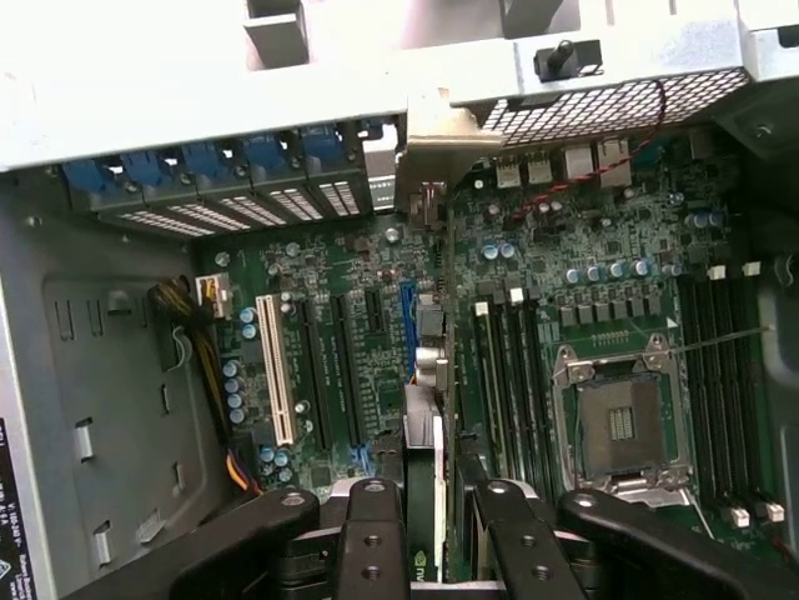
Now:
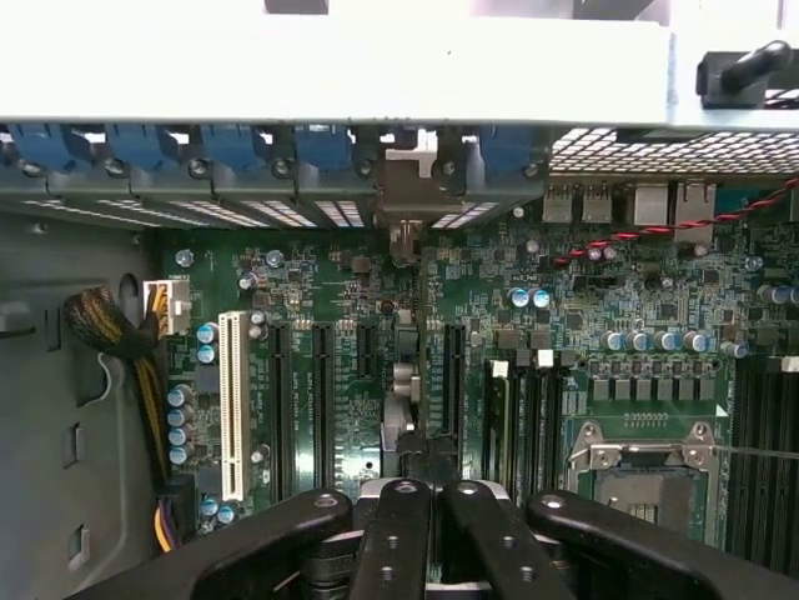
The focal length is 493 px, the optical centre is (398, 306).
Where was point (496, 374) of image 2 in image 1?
[479, 313]
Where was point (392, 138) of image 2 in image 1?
[366, 133]
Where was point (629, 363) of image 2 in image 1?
[589, 293]
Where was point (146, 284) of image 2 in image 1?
[198, 280]
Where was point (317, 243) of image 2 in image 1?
[324, 232]
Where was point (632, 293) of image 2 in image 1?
[582, 236]
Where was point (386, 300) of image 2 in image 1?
[385, 270]
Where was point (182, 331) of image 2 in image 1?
[228, 317]
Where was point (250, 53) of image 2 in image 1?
[274, 90]
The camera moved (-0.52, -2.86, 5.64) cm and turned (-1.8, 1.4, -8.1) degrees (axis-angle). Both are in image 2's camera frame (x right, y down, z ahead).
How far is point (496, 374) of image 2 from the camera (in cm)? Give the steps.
In image 1: (479, 313)
Lens distortion: small
Corrected for the turn = (479, 313) rotated by (1.8, -1.4, 8.1) degrees = (466, 308)
Disparity in y = 308 − 374 = -66 px
Pixels from centre = 308 − 306 = 2 px
Depth = (focal length × move down − pixels from centre × move ahead) / disparity = (493 × (-2.86) − 2 × 5.64) / (-66) = (-1409.98 − 11.28) / (-66) = -1421.26 / (-66) = 21.5 cm
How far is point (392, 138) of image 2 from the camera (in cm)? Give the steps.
In image 1: (366, 133)
Lens distortion: small
Corrected for the turn = (366, 133) rotated by (1.8, -1.4, 8.1) degrees = (380, 112)
Disparity in y = 112 − 138 = -26 px
Pixels from centre = 112 − 306 = -194 px
Depth = (focal length × move down − pixels from centre × move ahead) / disparity = (493 × (-2.86) − (-194) × 5.64) / (-26) = (-1409.98 − (-1094.16)) / (-26) = -315.82 / (-26) = 12.1 cm
